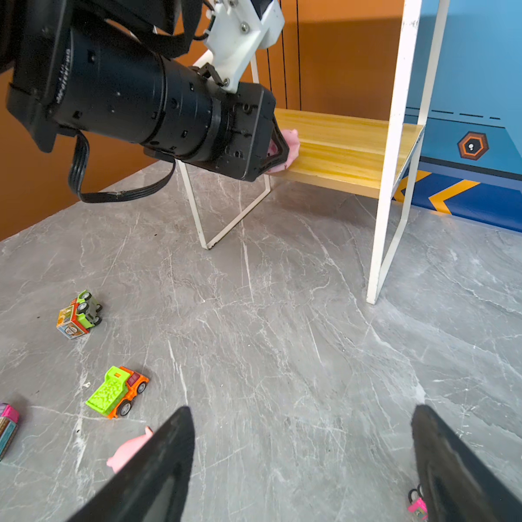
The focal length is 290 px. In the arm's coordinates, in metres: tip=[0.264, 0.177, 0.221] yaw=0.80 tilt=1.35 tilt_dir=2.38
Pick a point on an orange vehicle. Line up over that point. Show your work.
Orange vehicle: at (125, 383)
Going straight down, the gripper lands: below the picture
Gap right in the picture ≈ -0.187 m
Gap up in the picture ≈ 0.112 m
Picture right, in the arm's axes = (cos(yaw), sin(yaw)) = (cos(0.80), sin(0.80)) = (0.697, 0.717)
Picture up, in the arm's axes = (-sin(yaw), cos(yaw)) = (-0.717, 0.697)
Move = gap right × picture right + gap up × picture up = -0.187 × (0.697, 0.717) + 0.112 × (-0.717, 0.697) = (-0.211, -0.056) m
Goal = tip + move = (0.264, 0.177) + (-0.211, -0.056) = (0.053, 0.121) m
Length of the move = √((-0.211)² + (-0.056)²) = 0.218 m
Lined up already (within 0.02 m)? 0.218 ≥ 0.02, so no
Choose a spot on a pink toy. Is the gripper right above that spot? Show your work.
Pink toy: at (291, 135)
Going straight down, the gripper lands: below the picture
Gap right in the picture ≈ -0.009 m
Gap up in the picture ≈ 0.282 m
Picture right, in the arm's axes = (cos(yaw), sin(yaw)) = (cos(0.80), sin(0.80)) = (0.697, 0.717)
Picture up, in the arm's axes = (-sin(yaw), cos(yaw)) = (-0.717, 0.697)
Move = gap right × picture right + gap up × picture up = -0.009 × (0.697, 0.717) + 0.282 × (-0.717, 0.697) = (-0.208, 0.190) m
Goal = tip + move = (0.264, 0.177) + (-0.208, 0.190) = (0.056, 0.367) m
Length of the move = √((-0.208)² + 0.190²) = 0.282 m
Lined up (within 0.02 m)? 0.282 ≥ 0.02, so no
